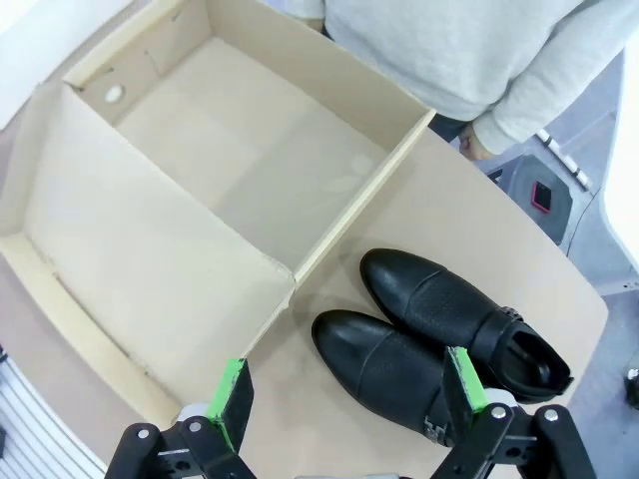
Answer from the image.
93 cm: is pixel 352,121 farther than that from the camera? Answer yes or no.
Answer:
No.
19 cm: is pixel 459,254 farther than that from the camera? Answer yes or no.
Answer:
Yes.
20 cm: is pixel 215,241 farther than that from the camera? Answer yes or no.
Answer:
Yes.
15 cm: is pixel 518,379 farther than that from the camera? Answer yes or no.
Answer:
Yes.
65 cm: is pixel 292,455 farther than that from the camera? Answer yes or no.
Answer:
No.
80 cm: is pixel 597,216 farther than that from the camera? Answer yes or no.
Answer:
Yes.
